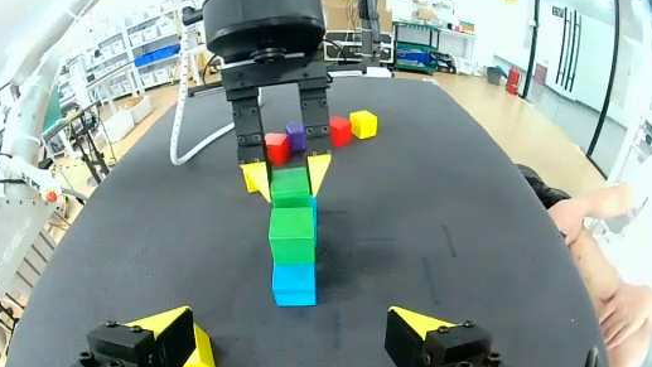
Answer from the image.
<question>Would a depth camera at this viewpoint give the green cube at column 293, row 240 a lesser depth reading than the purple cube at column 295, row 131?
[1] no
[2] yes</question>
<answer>[2] yes</answer>
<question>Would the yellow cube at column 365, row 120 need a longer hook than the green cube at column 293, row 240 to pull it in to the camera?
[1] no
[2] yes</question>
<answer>[2] yes</answer>
